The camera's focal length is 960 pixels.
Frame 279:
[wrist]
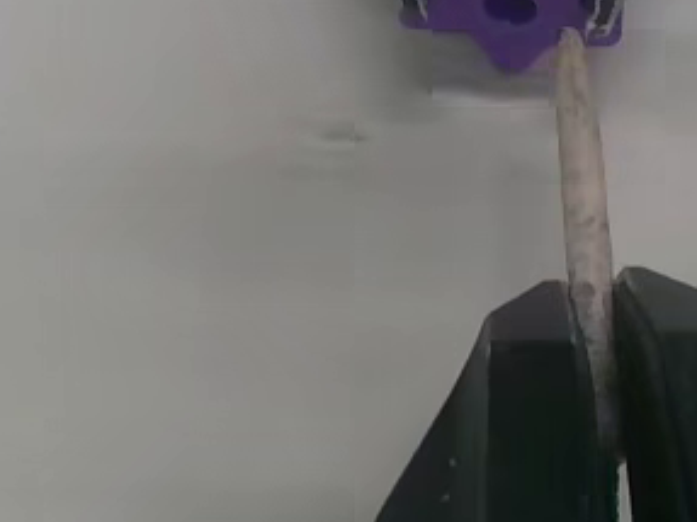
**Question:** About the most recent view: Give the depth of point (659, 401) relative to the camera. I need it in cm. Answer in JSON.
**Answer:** {"result_cm": 7.0}

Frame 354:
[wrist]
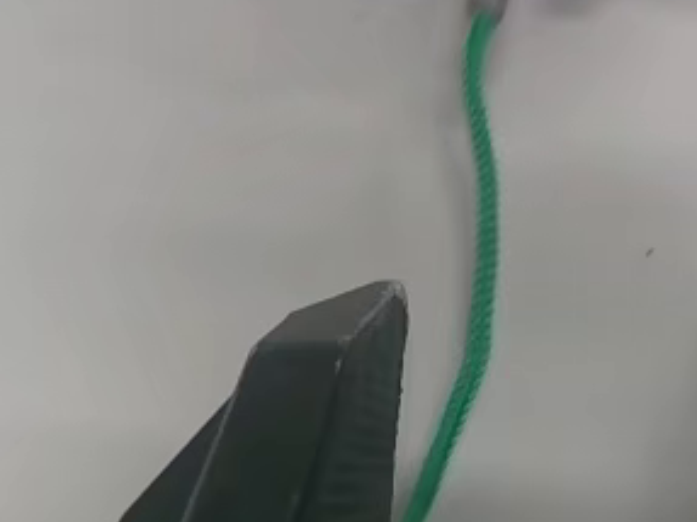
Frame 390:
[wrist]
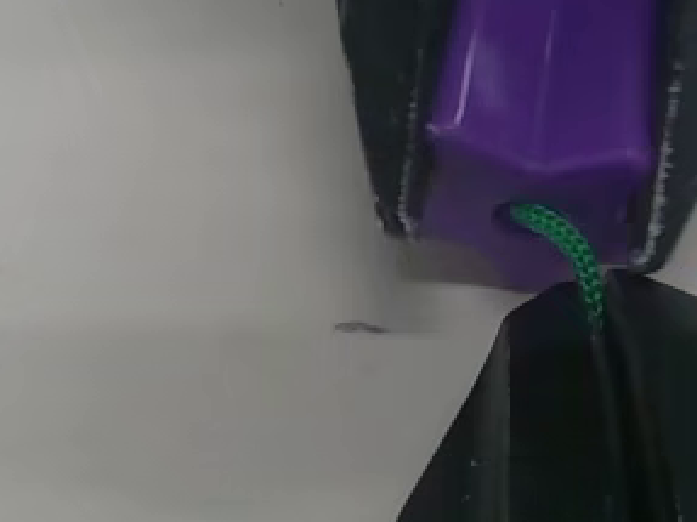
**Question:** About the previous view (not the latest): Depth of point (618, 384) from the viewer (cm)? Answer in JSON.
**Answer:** {"result_cm": 10.9}

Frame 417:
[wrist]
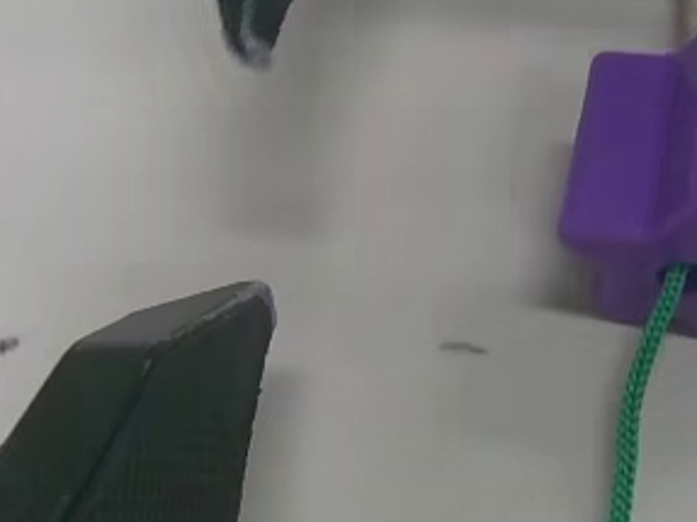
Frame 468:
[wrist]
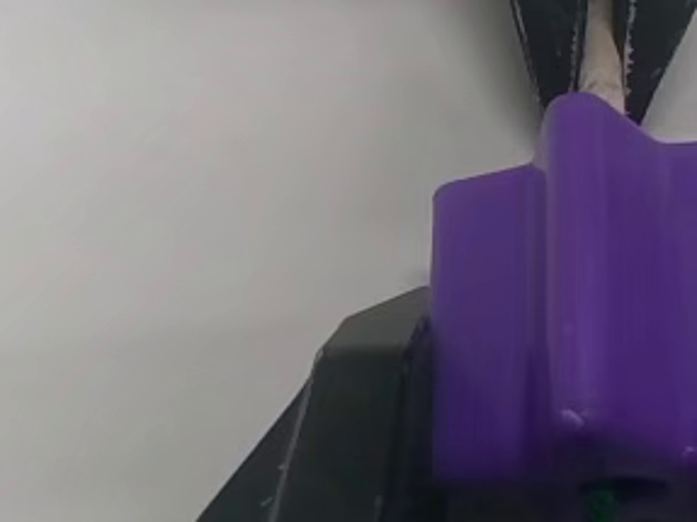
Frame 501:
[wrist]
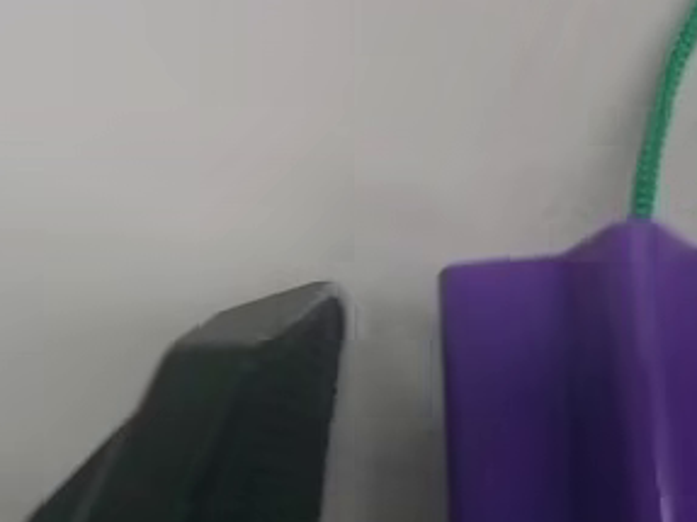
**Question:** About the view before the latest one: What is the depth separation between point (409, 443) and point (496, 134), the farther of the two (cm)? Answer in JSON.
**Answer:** {"result_cm": 4.6}

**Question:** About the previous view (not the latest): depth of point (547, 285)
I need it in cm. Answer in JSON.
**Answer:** {"result_cm": 7.3}

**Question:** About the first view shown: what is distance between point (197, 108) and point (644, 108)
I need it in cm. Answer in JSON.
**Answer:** {"result_cm": 7.0}

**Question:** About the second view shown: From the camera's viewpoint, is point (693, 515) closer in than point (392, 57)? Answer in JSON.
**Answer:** {"result": true}

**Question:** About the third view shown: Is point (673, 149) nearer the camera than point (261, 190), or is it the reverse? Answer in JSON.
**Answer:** {"result": "point (673, 149)"}

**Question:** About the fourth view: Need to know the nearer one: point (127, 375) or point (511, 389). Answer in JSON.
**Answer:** {"result": "point (127, 375)"}

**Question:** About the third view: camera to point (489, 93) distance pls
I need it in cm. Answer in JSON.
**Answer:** {"result_cm": 9.1}

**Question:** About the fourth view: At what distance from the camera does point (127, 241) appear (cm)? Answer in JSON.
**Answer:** {"result_cm": 13.9}

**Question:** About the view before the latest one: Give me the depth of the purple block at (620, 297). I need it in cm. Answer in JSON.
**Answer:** {"result_cm": 6.9}

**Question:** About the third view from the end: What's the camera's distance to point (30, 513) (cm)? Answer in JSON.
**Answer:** {"result_cm": 6.6}

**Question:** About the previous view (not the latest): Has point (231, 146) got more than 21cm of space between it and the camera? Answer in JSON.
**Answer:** {"result": false}

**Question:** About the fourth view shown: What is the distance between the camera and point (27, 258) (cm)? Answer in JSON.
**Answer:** {"result_cm": 14.0}

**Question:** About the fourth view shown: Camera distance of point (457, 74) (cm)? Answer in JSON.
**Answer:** {"result_cm": 14.7}

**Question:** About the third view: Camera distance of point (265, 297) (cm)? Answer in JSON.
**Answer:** {"result_cm": 11.9}

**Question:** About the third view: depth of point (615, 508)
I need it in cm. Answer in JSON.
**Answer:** {"result_cm": 6.2}

